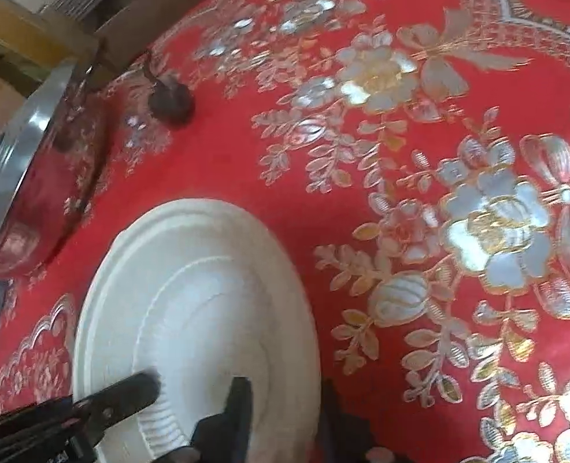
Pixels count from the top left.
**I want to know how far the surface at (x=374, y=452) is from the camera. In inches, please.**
2.9 inches

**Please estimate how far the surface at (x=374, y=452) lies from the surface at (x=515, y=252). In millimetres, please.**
99 millimetres

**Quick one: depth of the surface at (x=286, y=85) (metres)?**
0.225 metres

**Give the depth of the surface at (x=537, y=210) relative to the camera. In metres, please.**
0.123 metres

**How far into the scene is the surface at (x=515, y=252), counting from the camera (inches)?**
4.8 inches

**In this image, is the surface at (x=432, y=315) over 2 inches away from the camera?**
Yes

